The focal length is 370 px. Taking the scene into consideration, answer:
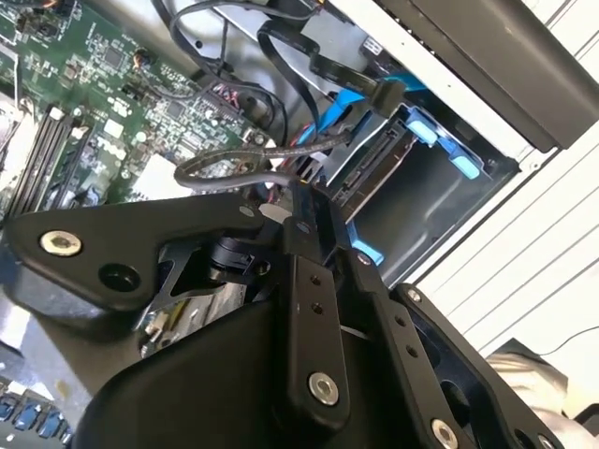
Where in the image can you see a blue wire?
(328, 114)

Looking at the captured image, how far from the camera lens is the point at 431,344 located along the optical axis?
105 millimetres

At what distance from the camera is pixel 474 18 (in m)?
0.15

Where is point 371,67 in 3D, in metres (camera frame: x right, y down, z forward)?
(0.042, -0.089, 0.211)

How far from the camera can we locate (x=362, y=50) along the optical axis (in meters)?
0.19

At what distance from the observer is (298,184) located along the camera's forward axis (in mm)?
157

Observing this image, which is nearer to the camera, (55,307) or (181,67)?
(55,307)

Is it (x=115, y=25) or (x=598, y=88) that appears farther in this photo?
(x=115, y=25)

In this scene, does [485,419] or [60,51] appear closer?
[485,419]

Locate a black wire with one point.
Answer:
(182, 170)

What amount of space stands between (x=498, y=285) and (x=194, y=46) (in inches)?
15.76

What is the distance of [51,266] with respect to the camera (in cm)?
6.4

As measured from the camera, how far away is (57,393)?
0.07m

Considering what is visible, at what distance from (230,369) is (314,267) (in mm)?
39

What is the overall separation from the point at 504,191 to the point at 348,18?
115 millimetres

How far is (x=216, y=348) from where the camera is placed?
7.2 centimetres

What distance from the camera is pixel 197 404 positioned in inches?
2.38

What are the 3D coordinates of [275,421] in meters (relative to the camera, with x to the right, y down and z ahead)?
(-0.004, 0.034, 0.064)
